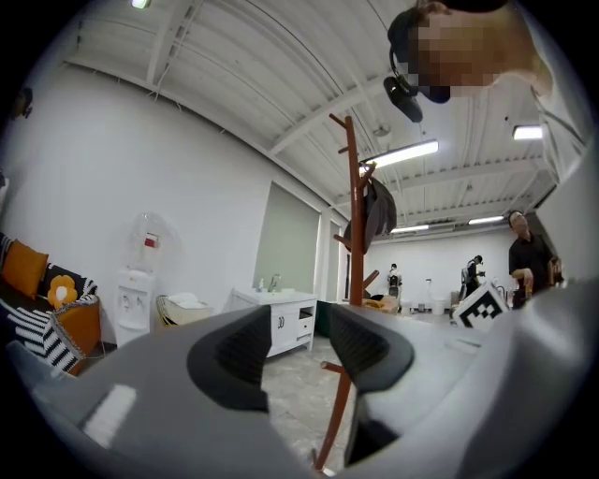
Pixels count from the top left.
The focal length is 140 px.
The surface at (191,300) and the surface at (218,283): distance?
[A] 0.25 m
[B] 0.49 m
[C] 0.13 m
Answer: B
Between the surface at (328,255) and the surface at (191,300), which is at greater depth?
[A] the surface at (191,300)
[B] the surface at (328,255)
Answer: B
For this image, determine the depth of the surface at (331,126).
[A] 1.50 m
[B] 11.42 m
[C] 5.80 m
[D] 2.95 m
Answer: A
